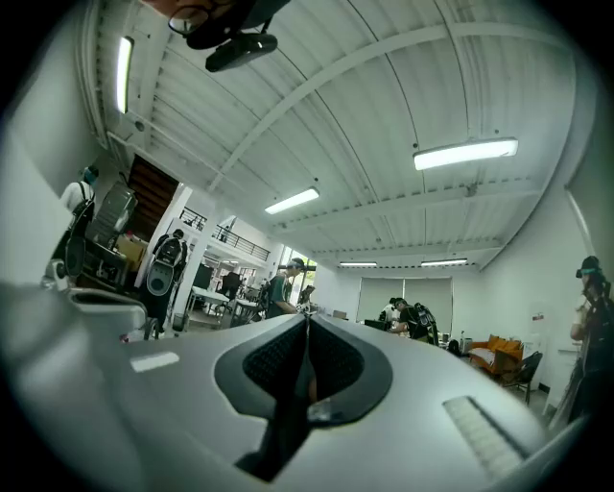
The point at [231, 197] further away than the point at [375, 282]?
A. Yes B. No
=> B. No
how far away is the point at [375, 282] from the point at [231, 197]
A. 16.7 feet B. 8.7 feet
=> A. 16.7 feet
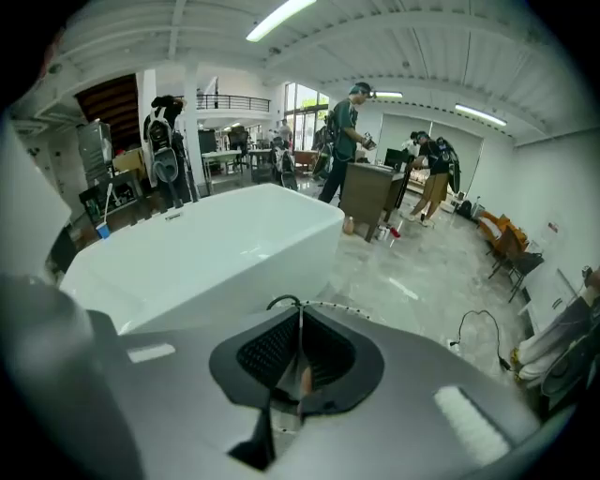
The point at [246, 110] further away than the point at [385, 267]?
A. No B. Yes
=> B. Yes
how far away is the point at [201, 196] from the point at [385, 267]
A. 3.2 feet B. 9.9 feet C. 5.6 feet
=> B. 9.9 feet
